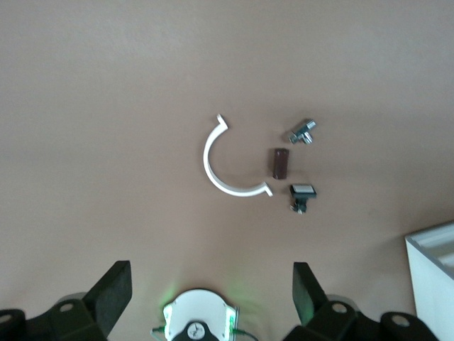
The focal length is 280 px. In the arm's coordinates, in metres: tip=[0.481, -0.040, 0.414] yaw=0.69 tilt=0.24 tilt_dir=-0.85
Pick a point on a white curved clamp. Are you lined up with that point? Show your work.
White curved clamp: at (238, 192)
Spot straight below the gripper: (222, 138)
Error right in the picture ≈ 0.033 m
Error up in the picture ≈ -0.115 m
Picture right, in the arm's axes = (cos(yaw), sin(yaw)) = (cos(0.69), sin(0.69)) = (0.771, 0.637)
Picture up, in the arm's axes = (-sin(yaw), cos(yaw)) = (-0.637, 0.771)
Move = error right · picture right + error up · picture up = 0.033 · (0.771, 0.637) + (-0.115) · (-0.637, 0.771) = (0.099, -0.068) m
Goal = tip + move = (0.481, -0.040) + (0.099, -0.068) = (0.580, -0.108) m
Length of the move = √(0.099² + (-0.068)²) = 0.120 m
Lined up (within 0.02 m)? 0.120 ≥ 0.02, so no
